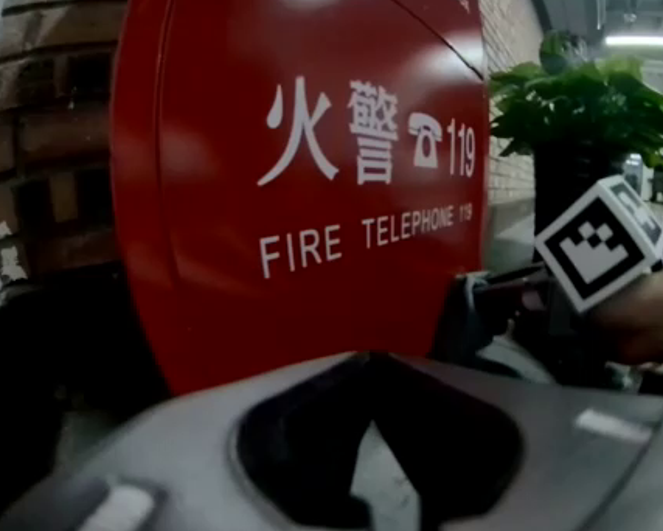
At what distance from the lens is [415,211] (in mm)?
160

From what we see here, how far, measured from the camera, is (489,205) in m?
0.774

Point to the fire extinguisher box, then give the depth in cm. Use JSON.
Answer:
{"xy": [306, 124], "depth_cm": 9.5}

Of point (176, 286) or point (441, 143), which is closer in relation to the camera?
point (176, 286)

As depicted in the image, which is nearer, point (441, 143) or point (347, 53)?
point (347, 53)

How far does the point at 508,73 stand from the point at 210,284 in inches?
29.11

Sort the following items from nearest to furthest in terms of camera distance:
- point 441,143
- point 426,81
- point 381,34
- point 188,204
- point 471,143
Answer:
point 188,204, point 381,34, point 426,81, point 441,143, point 471,143

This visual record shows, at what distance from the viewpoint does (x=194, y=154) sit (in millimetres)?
73

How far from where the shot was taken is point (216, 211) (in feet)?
0.276

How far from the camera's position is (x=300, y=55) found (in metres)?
0.081

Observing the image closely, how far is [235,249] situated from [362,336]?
10.3 cm

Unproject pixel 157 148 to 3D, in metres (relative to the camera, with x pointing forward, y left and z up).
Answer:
(0.065, 0.060, 0.038)

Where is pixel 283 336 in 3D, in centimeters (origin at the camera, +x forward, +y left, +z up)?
(11.7, 2.4, -3.6)

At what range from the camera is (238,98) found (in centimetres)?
7.5

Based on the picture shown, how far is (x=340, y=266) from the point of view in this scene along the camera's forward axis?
0.129 meters

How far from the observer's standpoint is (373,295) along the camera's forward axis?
0.153m

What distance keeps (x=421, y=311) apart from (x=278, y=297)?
0.142m

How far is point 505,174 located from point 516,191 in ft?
0.982
